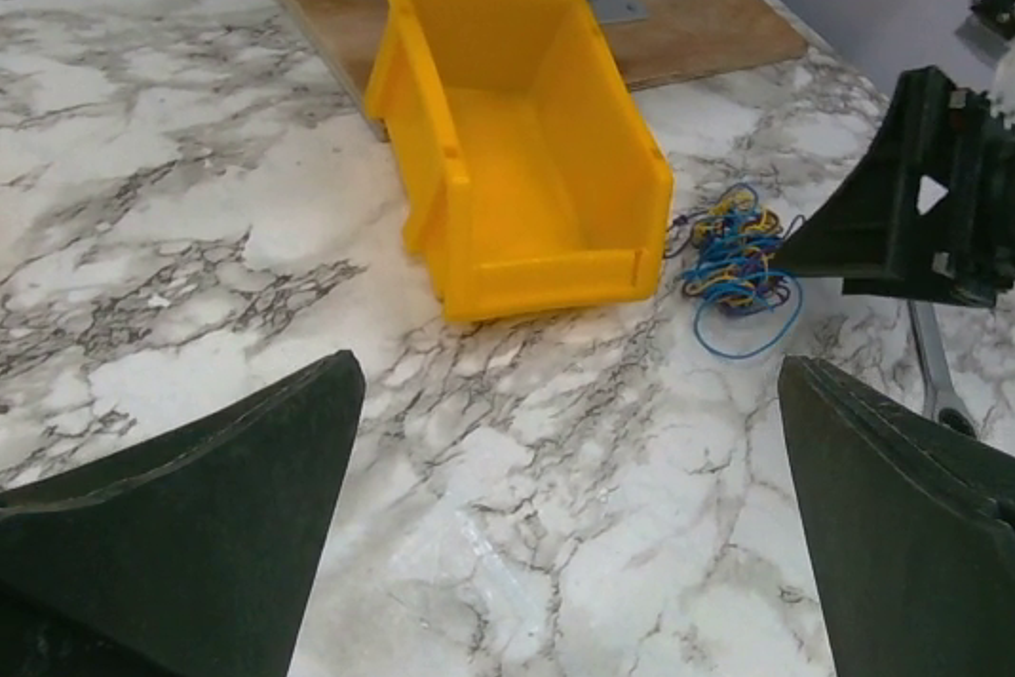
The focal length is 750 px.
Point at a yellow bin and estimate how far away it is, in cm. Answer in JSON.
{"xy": [531, 160], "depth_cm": 45.3}
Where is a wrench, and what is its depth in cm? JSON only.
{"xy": [945, 407], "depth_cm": 46.4}
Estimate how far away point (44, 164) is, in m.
0.339
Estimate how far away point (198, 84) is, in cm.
40.2
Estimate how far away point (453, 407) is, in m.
0.346
